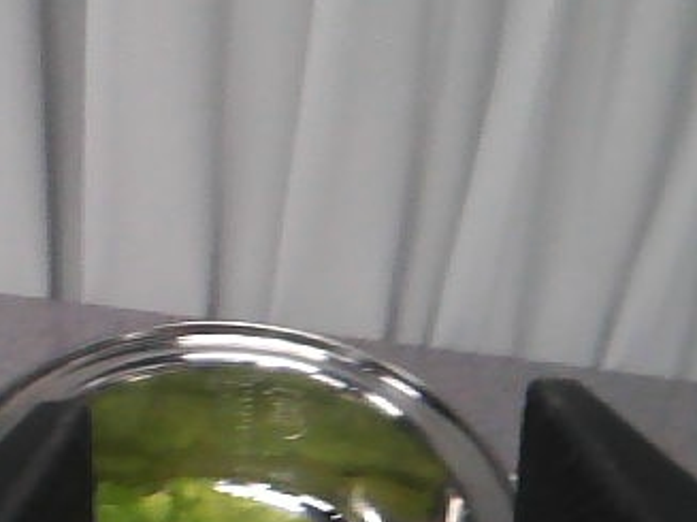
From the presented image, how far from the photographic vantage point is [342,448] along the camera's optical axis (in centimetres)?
52.8

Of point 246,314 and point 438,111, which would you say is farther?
point 246,314

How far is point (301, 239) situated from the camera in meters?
0.767

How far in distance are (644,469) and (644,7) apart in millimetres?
653

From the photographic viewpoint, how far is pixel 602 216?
30.34 inches

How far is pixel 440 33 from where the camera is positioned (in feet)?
2.351

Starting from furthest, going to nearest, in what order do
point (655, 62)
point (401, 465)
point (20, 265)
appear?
point (20, 265)
point (655, 62)
point (401, 465)

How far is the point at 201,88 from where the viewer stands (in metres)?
0.724

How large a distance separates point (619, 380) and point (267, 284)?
0.272 meters

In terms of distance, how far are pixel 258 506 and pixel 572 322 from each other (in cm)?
36.3

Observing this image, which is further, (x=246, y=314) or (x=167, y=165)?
(x=246, y=314)

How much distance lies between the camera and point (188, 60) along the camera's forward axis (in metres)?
0.712

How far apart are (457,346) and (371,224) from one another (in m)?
0.120

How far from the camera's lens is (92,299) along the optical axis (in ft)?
2.602

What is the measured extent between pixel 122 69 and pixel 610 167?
347 mm

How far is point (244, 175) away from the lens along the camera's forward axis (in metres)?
0.763

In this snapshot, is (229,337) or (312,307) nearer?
(229,337)

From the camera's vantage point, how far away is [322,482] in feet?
1.765

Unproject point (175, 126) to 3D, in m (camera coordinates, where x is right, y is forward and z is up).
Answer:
(-0.121, 0.728, 0.094)

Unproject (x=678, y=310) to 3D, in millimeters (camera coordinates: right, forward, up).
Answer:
(241, 791, -35)

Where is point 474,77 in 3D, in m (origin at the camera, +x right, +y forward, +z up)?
(0.085, 0.714, 0.125)

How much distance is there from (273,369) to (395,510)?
0.296ft

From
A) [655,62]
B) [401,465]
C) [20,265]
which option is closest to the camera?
[401,465]
